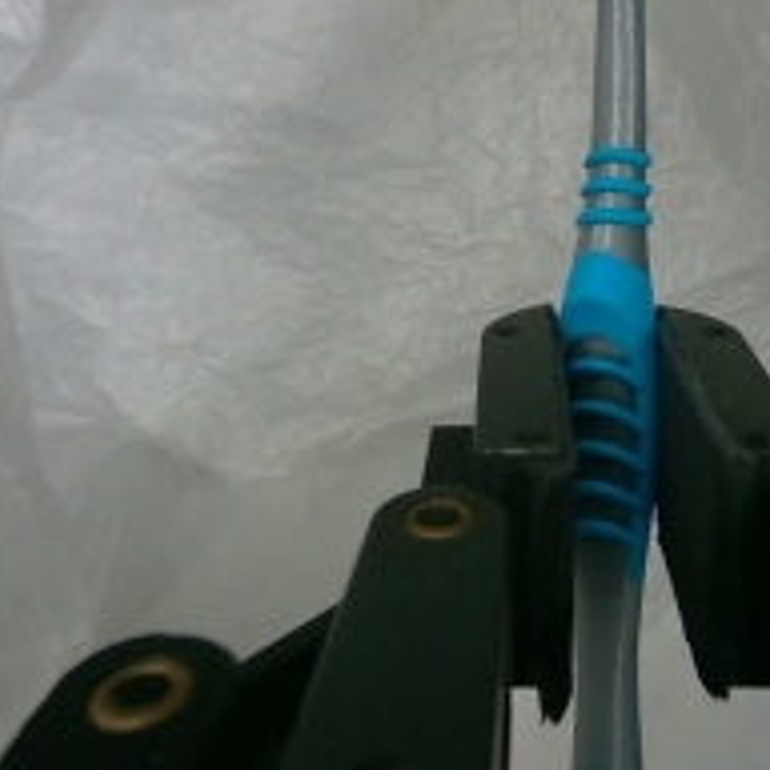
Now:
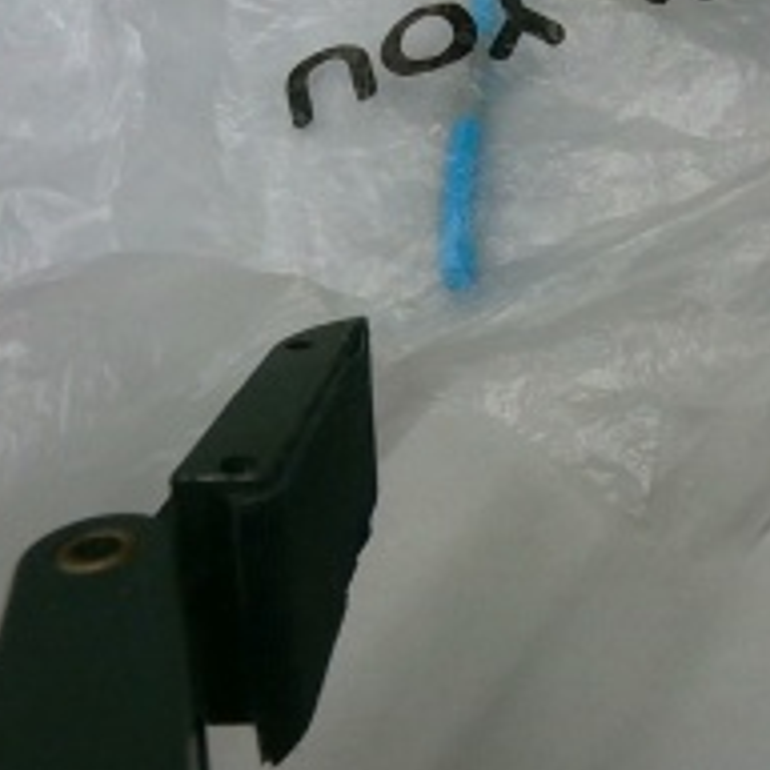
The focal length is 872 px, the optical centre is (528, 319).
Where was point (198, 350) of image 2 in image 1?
[163, 421]
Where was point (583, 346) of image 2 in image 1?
hidden
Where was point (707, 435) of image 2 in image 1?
hidden
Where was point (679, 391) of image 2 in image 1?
hidden
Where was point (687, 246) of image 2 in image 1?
hidden
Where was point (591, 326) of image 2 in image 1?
hidden
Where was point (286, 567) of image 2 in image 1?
on the gripper
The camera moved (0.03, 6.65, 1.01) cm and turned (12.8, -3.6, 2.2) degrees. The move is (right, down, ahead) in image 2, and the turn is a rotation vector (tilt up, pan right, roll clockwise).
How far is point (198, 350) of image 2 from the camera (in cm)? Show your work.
Match in image 1: (163, 421)
Lens distortion: small
Corrected for the turn = (163, 421) rotated by (-12.8, 3.6, -2.2) degrees = (216, 636)
Shift in y = 636 − 350 = 286 px
Pixels from centre = 636 − 319 = 317 px
Depth = (focal length × move down − pixels from centre × move ahead) / shift = (872 × 6.65 − 317 × 1.01) / 286 = (5798.8 − 320.17) / 286 = 5478.63 / 286 = 19.2 cm
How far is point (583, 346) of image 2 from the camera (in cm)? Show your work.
Match in image 1: hidden, so can't triangulate
Depth by eye ≈ 18.9 cm
